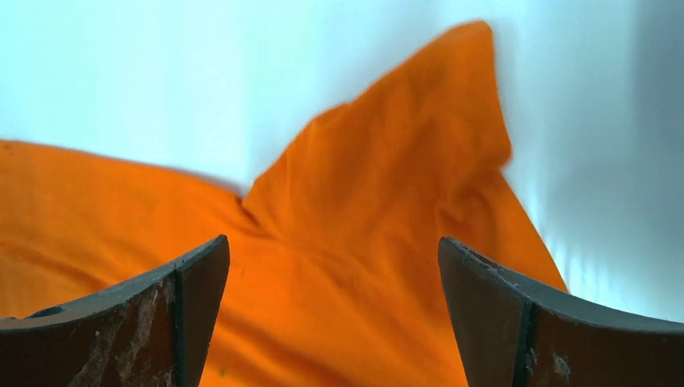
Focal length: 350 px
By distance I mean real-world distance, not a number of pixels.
point (x=136, y=110) to point (x=236, y=283) straight line: 15.5 centimeters
point (x=364, y=190) depth: 20.9 centimeters
point (x=158, y=65) distance from point (x=364, y=190): 18.4 centimeters
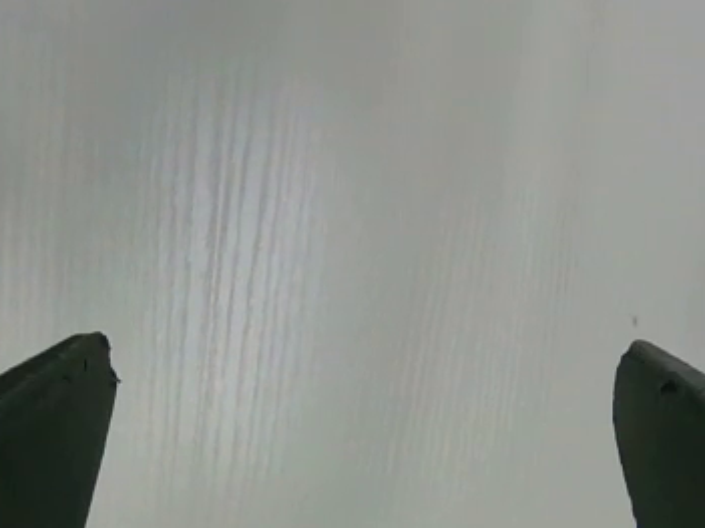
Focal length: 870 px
point (x=633, y=29) to point (x=219, y=101) straight line: 17.7 centimeters
point (x=292, y=147) depth: 27.8 centimeters
point (x=438, y=450) distance from point (x=571, y=482): 7.7 centimeters
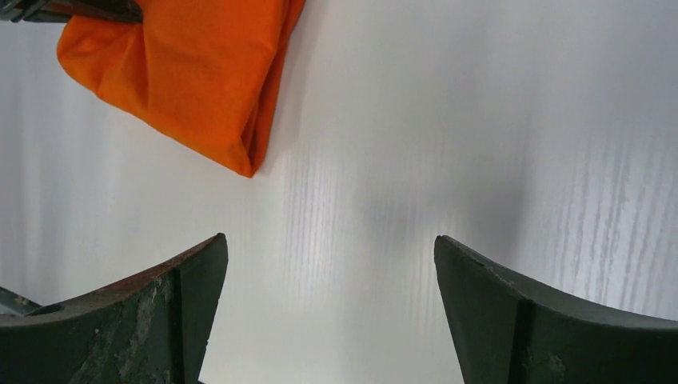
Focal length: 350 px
point (x=384, y=195) to point (x=539, y=124) straight line: 9.6 centimeters
point (x=330, y=42) depth: 23.5 centimeters
point (x=546, y=127) distance from point (x=330, y=42): 14.4 centimeters
